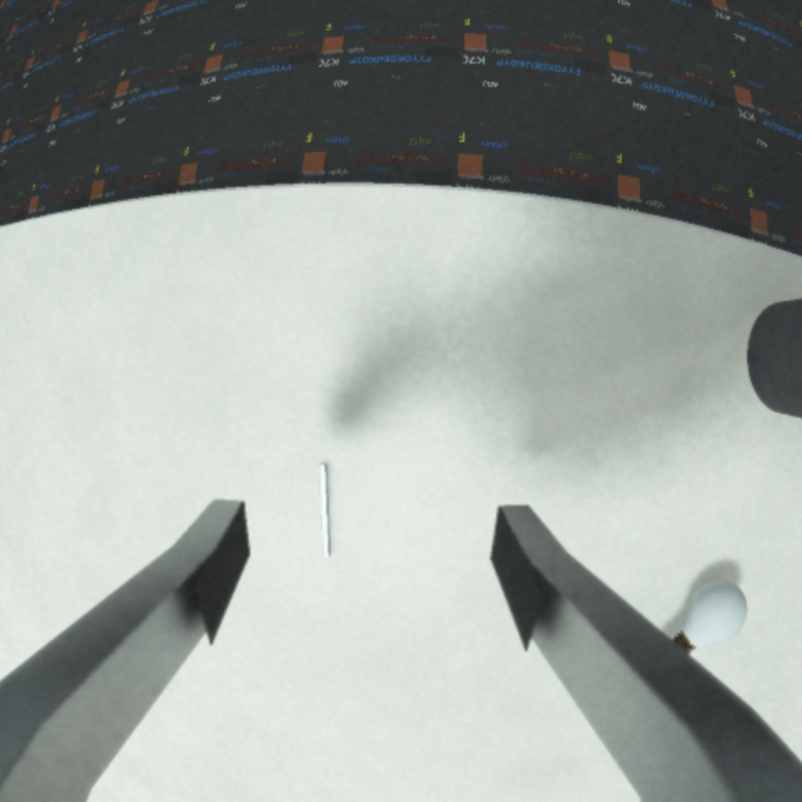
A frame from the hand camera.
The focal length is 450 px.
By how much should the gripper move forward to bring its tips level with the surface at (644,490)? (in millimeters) 36 millimeters
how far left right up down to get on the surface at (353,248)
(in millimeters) 7 millimeters left; 77 millimeters up
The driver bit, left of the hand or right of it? Left
